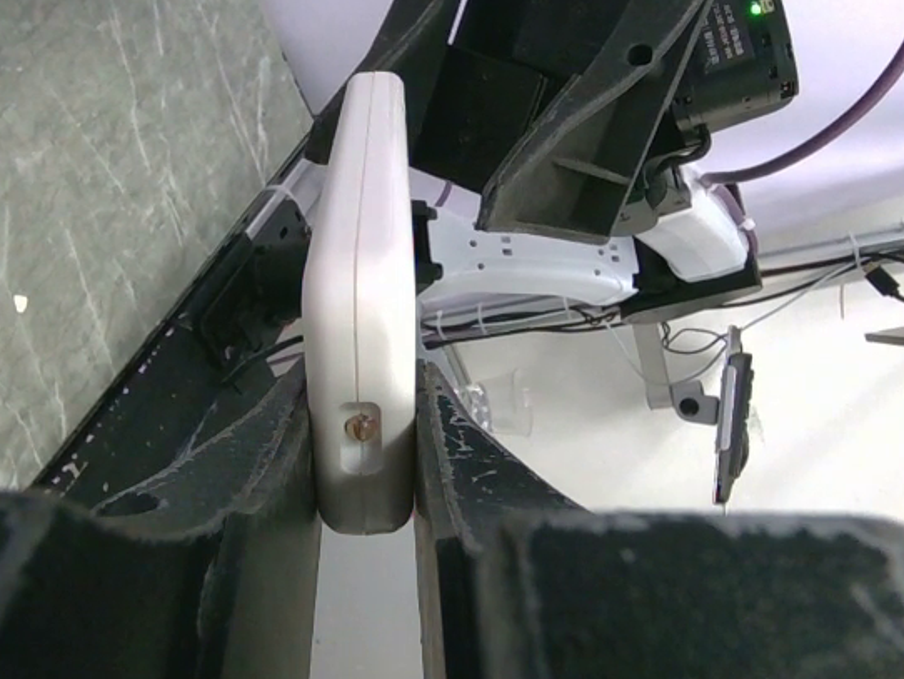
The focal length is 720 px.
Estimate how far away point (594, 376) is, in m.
1.093
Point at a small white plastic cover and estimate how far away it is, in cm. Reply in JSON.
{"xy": [359, 282], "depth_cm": 10.1}
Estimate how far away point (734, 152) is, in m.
0.792
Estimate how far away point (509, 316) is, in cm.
88.3
